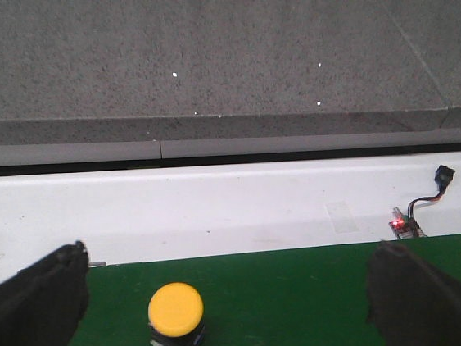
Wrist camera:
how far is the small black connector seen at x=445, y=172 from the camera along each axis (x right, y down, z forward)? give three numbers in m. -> (0.294, -0.008, 0.559)
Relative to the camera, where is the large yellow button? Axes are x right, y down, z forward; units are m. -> (-0.036, 0.086, 0.262)
